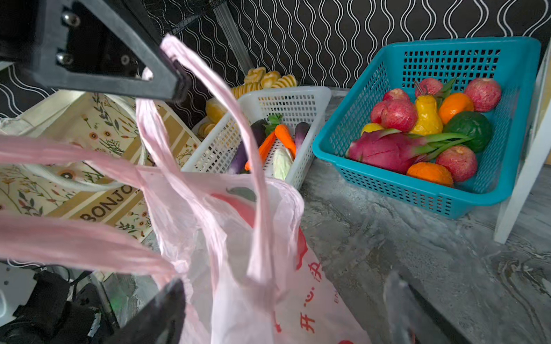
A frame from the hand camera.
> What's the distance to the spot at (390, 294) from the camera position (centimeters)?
9.6 cm
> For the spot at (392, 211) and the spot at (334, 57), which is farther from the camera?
the spot at (334, 57)
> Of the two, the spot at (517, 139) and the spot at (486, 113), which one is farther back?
the spot at (486, 113)
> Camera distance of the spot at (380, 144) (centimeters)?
37.1 cm
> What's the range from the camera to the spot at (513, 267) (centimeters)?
28.7 cm
